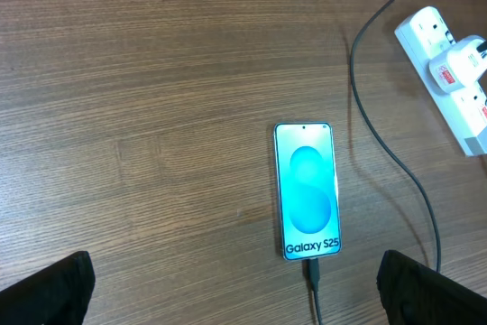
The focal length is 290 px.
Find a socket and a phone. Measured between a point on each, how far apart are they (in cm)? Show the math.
Socket: at (424, 35), depth ≈ 36.3 cm
Phone: at (304, 139), depth ≈ 32.3 cm
Offset in the image plane ≈ 21.0 cm
Depth offset = 36.3 - 32.3 = 4.0 cm
Distance = √(offset in the image plane² + depth offset²) = √(21.0² + 4.0²) = 21.4 cm
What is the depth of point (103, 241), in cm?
26.5
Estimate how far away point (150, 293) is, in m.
0.27
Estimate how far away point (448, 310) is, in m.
0.07
